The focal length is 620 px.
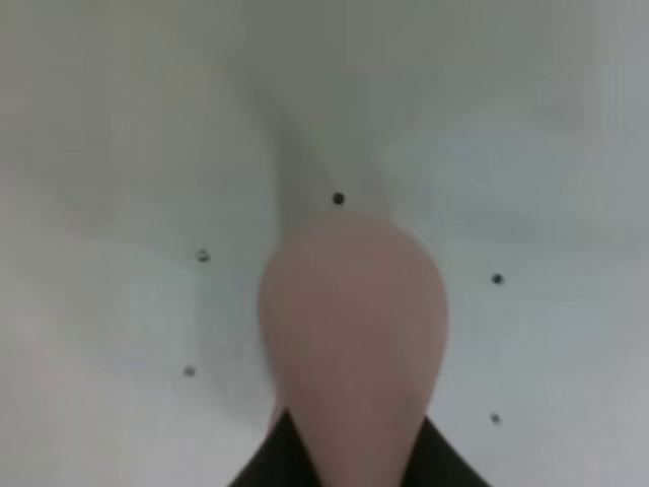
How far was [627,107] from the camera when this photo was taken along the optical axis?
157 mm

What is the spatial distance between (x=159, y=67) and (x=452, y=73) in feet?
0.240

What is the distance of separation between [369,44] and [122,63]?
0.201 ft

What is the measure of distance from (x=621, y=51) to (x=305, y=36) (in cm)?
7.7

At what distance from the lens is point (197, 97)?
0.157 m

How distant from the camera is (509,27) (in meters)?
0.151

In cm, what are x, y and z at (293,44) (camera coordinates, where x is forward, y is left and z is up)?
(15.4, 0.8, 5.0)

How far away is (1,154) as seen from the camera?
0.533 feet

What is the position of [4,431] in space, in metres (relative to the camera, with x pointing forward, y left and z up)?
(0.187, 0.097, -0.056)

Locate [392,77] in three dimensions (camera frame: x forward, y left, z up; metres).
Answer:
(0.157, -0.017, 0.042)

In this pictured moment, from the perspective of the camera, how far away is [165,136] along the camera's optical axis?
16.0 centimetres

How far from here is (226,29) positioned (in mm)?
152

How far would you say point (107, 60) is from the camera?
154mm

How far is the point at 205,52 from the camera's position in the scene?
153 mm

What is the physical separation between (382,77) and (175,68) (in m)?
0.052

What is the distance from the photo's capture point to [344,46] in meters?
0.153

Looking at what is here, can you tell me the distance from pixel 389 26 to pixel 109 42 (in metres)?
0.069
